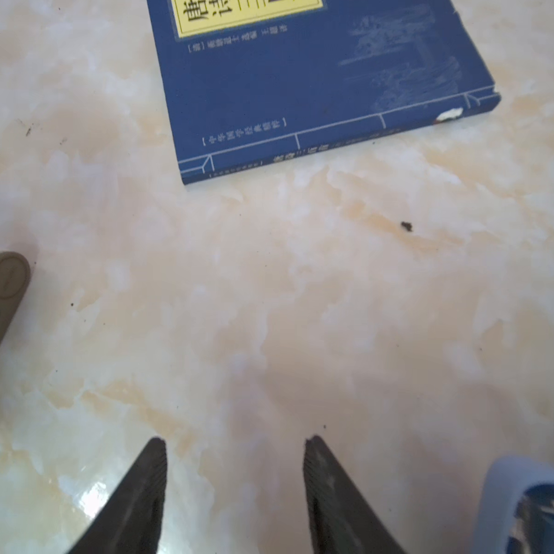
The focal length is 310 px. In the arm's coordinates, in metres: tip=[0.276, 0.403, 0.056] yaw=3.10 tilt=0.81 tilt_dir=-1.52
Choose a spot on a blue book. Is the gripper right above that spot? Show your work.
Blue book: at (289, 79)
Going straight down, the gripper lands at: (238, 435)
Offset right in the picture ≈ 0.033 m
Offset up in the picture ≈ 0.180 m
Picture right, in the arm's axes = (cos(yaw), sin(yaw)) = (cos(3.10), sin(3.10)) = (-0.999, 0.042)
Picture up, in the arm's axes = (-sin(yaw), cos(yaw)) = (-0.042, -0.999)
Move = offset right · picture right + offset up · picture up = 0.033 · (-0.999, 0.042) + 0.180 · (-0.042, -0.999) = (-0.041, -0.178) m
Target = tip + move = (0.276, 0.403) + (-0.041, -0.178) = (0.235, 0.225) m
Length of the move = √((-0.041)² + (-0.178)²) = 0.183 m
Lined up (within 0.02 m)? 0.183 ≥ 0.02, so no
